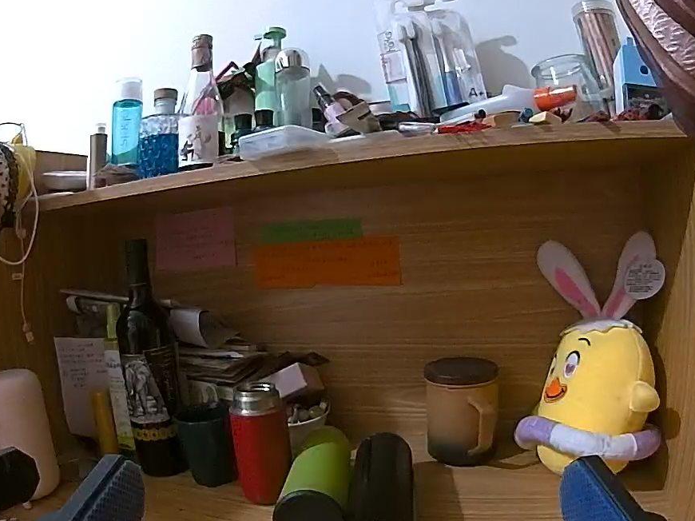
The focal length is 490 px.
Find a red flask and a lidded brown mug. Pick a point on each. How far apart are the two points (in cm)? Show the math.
Red flask: at (261, 442), depth ≈ 49.2 cm
Lidded brown mug: at (462, 410), depth ≈ 54.6 cm
Gap across the image ≈ 22.1 cm
Depth gap = 54.6 - 49.2 = 5.4 cm
Distance = √(gap across the image² + depth gap²) = √(22.1² + 5.4²) = 22.8 cm
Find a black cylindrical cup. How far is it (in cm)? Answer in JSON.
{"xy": [381, 512], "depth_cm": 37.8}
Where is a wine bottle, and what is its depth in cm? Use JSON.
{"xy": [147, 368], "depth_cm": 54.6}
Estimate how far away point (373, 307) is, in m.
0.657
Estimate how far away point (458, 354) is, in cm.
63.5
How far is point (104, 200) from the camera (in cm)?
50.5
